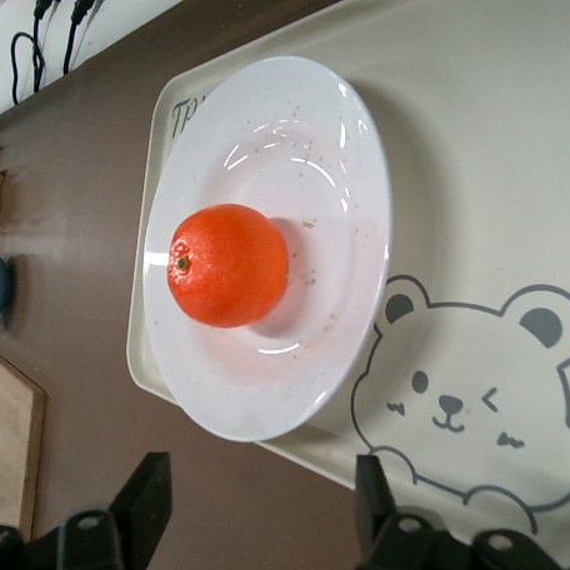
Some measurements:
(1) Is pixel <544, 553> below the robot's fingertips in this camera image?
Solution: Yes
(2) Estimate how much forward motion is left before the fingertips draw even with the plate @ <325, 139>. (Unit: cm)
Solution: Approximately 12.7 cm
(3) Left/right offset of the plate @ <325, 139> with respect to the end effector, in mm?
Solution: 28 mm to the right
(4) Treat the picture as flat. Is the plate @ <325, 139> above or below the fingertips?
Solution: Above
